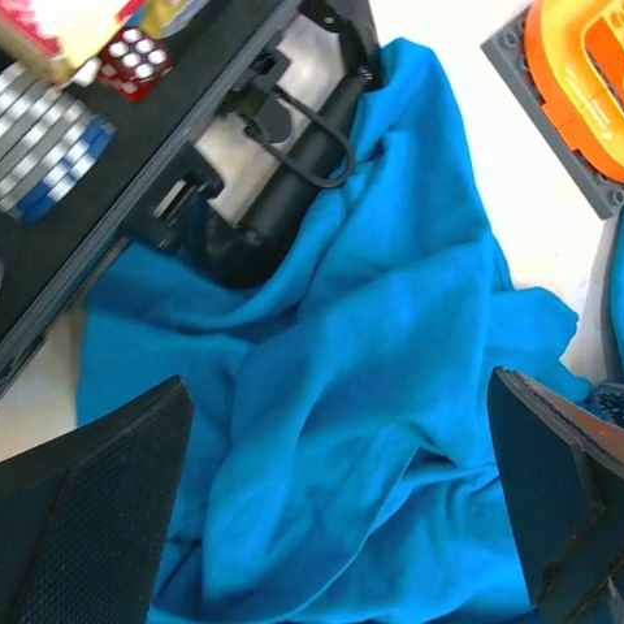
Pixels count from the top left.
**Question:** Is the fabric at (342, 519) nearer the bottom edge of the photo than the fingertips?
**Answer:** Yes.

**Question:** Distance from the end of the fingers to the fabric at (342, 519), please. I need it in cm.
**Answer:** 8.8 centimeters, roughly.

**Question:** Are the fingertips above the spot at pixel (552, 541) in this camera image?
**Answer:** Yes.

